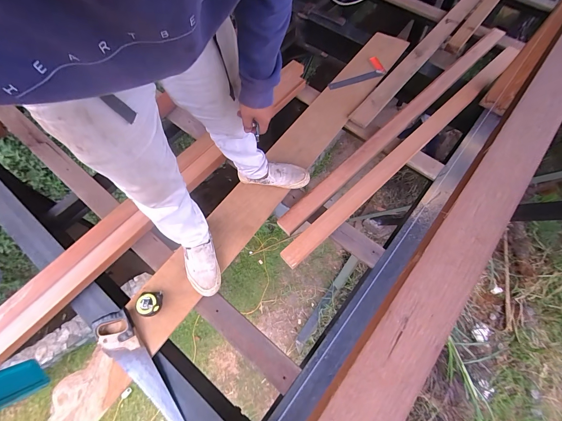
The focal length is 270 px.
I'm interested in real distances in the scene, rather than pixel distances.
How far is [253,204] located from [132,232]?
1.498 ft

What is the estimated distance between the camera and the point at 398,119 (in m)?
1.213

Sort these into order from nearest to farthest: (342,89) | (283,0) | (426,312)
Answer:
(426,312) → (283,0) → (342,89)

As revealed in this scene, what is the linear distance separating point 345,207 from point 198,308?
64.4 centimetres

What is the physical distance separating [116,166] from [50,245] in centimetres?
79.8

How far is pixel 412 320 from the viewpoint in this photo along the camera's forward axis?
1.014 ft

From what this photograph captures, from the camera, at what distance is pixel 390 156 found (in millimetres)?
1173

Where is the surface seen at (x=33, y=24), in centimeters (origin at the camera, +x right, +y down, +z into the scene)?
(-18.2, -13.7, 20.9)

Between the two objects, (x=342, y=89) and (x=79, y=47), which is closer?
(x=79, y=47)

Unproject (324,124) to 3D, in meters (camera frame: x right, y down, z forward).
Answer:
(0.201, -0.392, 1.242)

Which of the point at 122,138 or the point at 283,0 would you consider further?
the point at 122,138

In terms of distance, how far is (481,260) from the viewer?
333 mm

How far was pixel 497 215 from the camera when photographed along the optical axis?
0.363 m

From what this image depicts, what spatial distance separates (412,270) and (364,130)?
1000 millimetres

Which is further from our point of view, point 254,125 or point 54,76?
point 254,125

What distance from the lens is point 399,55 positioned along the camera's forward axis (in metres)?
1.381

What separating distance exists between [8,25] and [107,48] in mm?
68

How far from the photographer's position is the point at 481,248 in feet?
1.115

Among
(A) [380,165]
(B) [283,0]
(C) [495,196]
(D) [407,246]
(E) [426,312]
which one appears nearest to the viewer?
(E) [426,312]

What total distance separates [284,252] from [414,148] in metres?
0.736

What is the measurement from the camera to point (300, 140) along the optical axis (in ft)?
3.993

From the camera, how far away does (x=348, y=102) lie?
1.288 metres

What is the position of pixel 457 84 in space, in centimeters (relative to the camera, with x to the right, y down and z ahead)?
(87.0, -62.3, 132.6)
